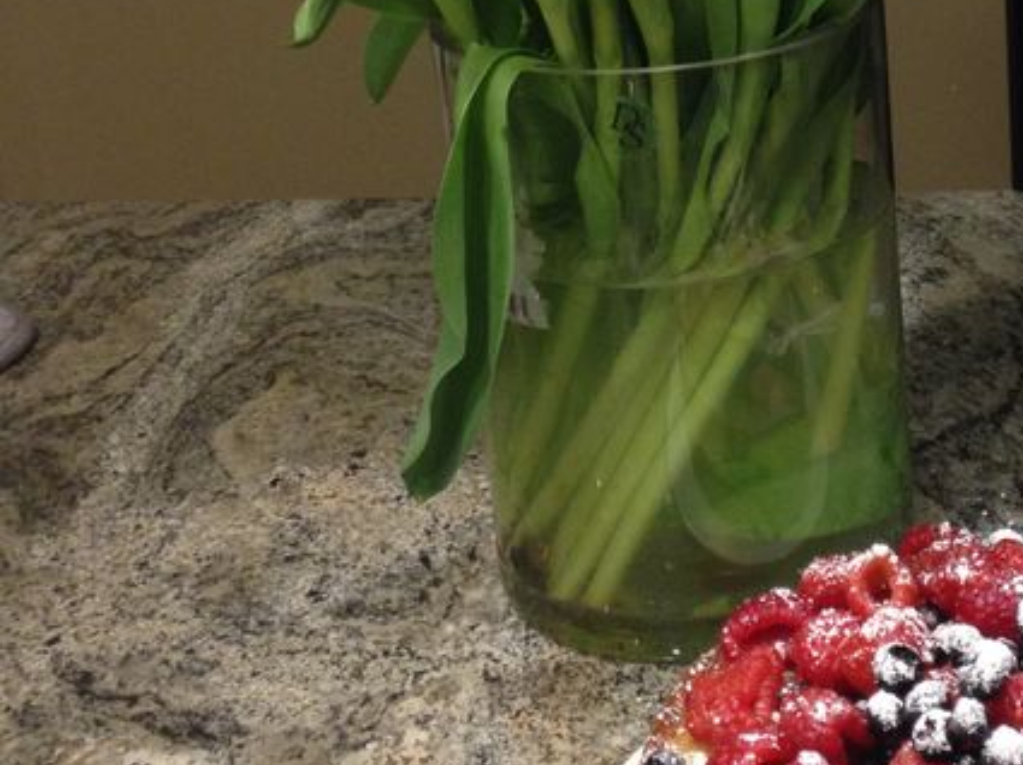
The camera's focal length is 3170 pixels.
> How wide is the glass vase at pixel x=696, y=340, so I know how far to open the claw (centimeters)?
The physical width of the glass vase at pixel x=696, y=340 comes out to 12.7cm.
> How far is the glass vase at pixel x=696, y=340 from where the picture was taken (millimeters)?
Measured from the camera, the glass vase at pixel x=696, y=340 is 1008mm away.
